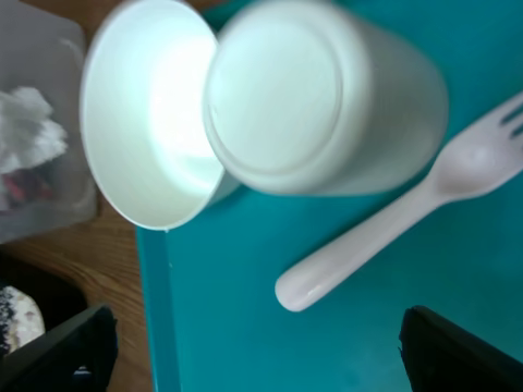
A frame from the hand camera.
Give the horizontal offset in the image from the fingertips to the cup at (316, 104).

Right by 1.6 cm

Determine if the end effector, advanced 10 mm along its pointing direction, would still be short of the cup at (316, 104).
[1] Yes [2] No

1

